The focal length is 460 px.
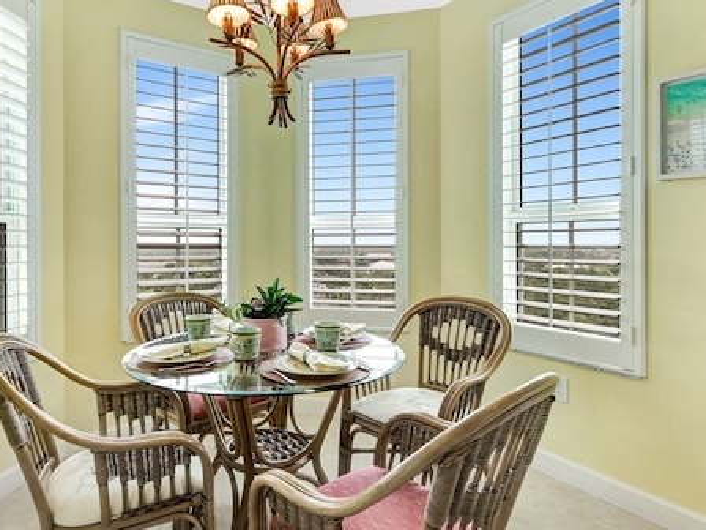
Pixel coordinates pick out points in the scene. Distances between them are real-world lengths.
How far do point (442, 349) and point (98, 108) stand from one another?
2.53 meters

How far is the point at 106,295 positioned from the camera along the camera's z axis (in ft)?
9.17

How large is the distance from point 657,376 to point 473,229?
1243 mm

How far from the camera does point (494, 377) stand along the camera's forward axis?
10.0ft

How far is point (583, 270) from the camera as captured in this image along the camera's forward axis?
8.50ft

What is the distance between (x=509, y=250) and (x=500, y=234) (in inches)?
4.4

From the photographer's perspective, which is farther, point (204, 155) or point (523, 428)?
point (204, 155)

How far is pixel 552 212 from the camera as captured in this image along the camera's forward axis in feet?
8.88

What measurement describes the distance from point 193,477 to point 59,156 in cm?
209

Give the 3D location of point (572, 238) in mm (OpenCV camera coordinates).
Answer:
(1168, -147, 2633)

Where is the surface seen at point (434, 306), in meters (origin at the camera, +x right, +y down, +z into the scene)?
(0.43, 0.22, 2.61)

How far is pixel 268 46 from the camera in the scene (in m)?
3.38

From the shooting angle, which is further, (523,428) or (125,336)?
(125,336)

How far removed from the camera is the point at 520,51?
283 centimetres

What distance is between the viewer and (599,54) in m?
2.48

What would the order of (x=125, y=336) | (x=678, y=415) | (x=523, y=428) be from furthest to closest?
(x=125, y=336) → (x=678, y=415) → (x=523, y=428)

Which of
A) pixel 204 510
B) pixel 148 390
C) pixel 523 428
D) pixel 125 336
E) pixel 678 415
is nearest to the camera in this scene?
pixel 523 428

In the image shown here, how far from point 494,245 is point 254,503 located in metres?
2.23

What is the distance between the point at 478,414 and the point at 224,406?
1665mm

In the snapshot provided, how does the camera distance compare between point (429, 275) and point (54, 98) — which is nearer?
point (54, 98)

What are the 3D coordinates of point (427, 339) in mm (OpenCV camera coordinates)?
(400, 409, 2634)

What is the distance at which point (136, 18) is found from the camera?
2.83m

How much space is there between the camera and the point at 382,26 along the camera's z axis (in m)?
3.29
